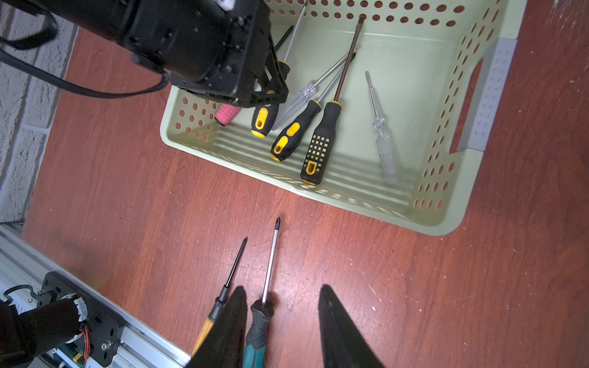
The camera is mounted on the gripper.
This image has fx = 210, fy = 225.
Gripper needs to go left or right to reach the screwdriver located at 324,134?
Right
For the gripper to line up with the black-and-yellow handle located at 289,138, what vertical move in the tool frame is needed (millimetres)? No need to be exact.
Up: 19 millimetres
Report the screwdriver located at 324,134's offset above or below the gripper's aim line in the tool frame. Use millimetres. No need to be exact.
Up: 27 millimetres
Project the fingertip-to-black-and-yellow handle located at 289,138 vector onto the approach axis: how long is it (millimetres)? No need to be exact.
Approximately 184 millimetres
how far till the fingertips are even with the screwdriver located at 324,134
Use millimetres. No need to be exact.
Approximately 172 millimetres
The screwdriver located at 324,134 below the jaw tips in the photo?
No
